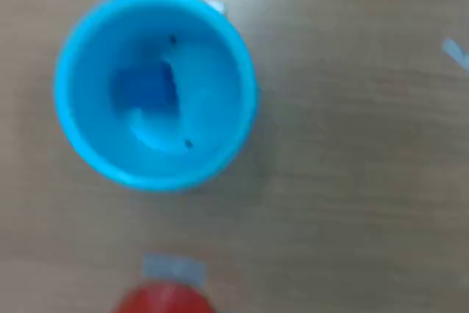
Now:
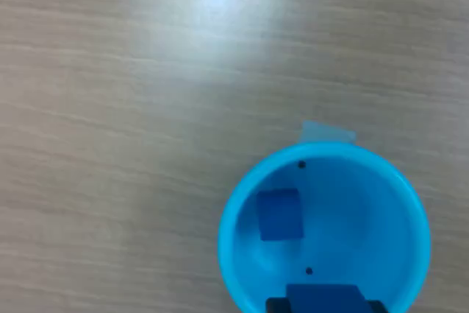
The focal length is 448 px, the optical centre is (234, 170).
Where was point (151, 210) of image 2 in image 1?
[37, 96]
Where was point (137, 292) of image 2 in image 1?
[35, 178]
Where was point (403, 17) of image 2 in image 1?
out of view
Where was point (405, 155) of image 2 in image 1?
[277, 21]
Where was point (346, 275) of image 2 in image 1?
[219, 143]
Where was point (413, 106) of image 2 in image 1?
out of view
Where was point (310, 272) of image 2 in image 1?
[189, 145]
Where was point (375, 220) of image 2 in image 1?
[239, 84]
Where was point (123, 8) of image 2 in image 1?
out of view
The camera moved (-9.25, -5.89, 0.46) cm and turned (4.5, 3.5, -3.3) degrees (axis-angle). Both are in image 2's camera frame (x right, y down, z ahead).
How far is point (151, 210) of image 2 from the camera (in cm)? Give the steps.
Same point in image 1: (37, 96)
Lens distortion: small
Corrected for the turn = (37, 96) rotated by (-4.5, -3.5, 3.3) degrees = (10, 118)
Disparity in x = 10 - 151 = -141 px
Pixels from centre = 10 - 234 = -224 px
Depth = (focal length * move right - pixels from centre * move ahead) / disparity = (448 * (-9.25) - (-224) * 0.46) / (-141) = (-4144 - (-103.04)) / (-141) = -4040.96 / (-141) = 28.7 cm
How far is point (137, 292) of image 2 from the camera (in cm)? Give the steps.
Same point in image 1: (35, 178)
Lens distortion: small
Corrected for the turn = (35, 178) rotated by (-4.5, -3.5, 3.3) degrees = (-1, 201)
Disparity in x = -1 - 137 = -138 px
Pixels from centre = -1 - 234 = -235 px
Depth = (focal length * move right - pixels from centre * move ahead) / disparity = (448 * (-9.25) - (-235) * 0.46) / (-138) = (-4144 - (-108.1)) / (-138) = -4035.9 / (-138) = 29.2 cm
